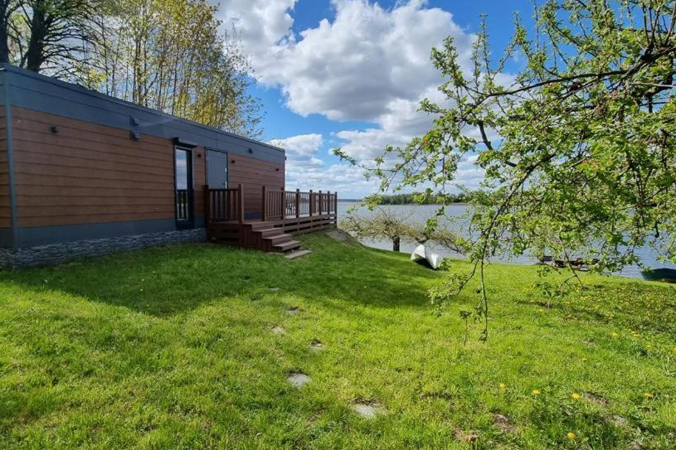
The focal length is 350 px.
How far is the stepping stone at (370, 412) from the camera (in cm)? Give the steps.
Edges: (354, 409), (383, 411)
Physical span ~ 20.9 cm
Span in pixels = sqrt((383 - 354)**2 + (411 - 409)**2) = 29 px
Depth = focal length * physical span / span in pixels = 350 * 20.9 / 29 = 252.2 cm
